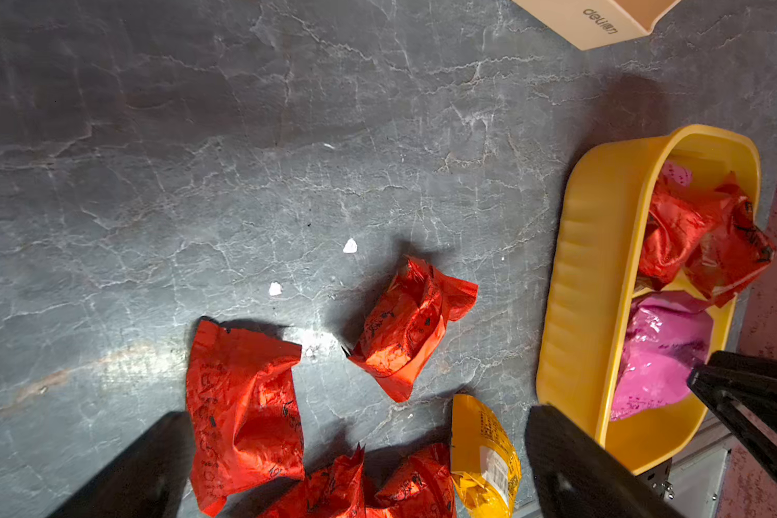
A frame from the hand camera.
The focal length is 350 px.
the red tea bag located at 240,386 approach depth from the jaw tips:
5.2 centimeters
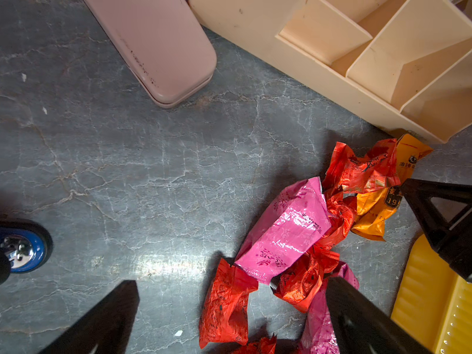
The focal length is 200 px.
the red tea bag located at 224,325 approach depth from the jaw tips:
5.3 centimeters
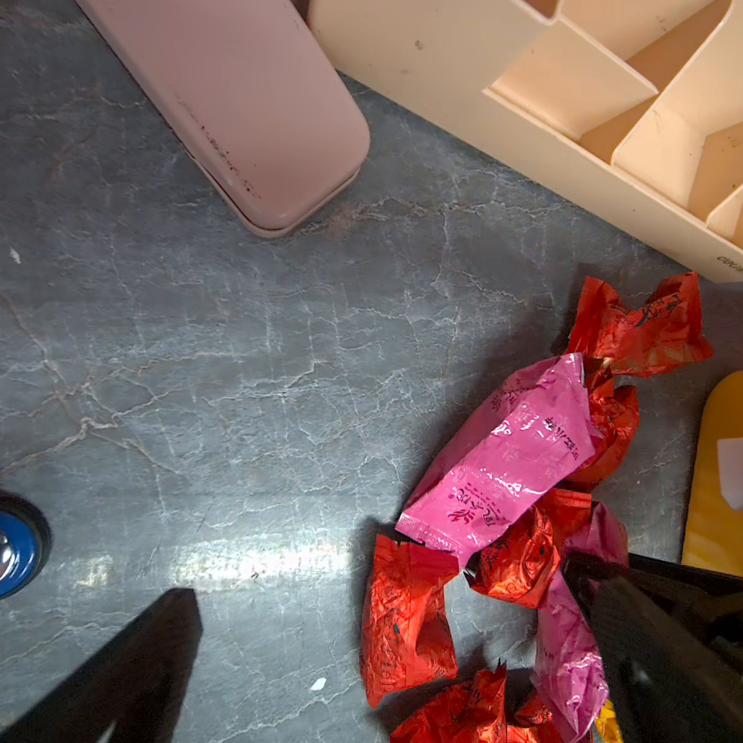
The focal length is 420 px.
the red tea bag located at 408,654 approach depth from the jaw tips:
6.8 centimeters
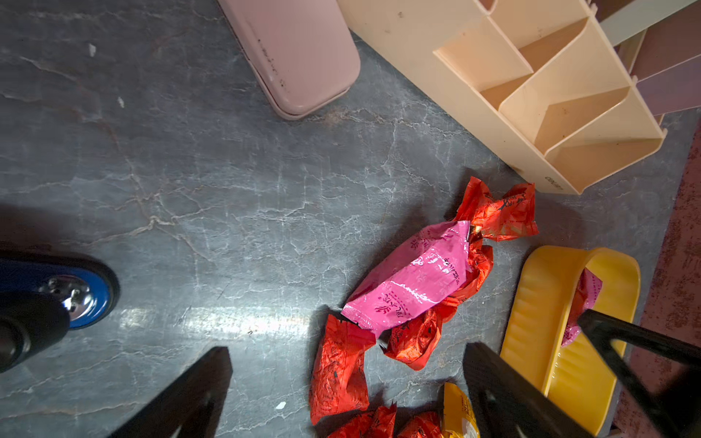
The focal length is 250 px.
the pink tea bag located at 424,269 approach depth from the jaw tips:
10.5 centimeters
